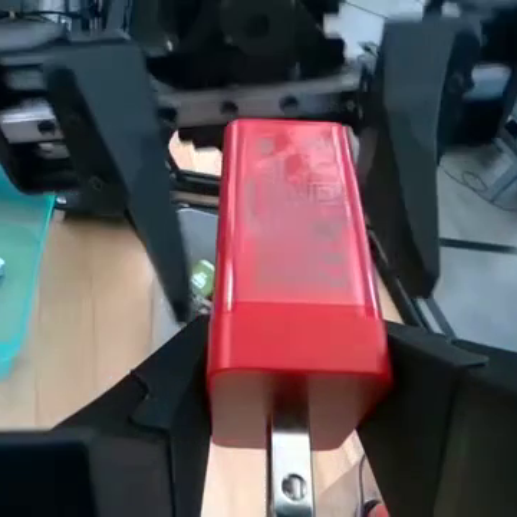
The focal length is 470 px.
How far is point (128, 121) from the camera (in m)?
0.128
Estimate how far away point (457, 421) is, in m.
0.058
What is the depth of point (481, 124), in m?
0.174
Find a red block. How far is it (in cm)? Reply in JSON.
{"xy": [297, 332], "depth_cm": 7.0}
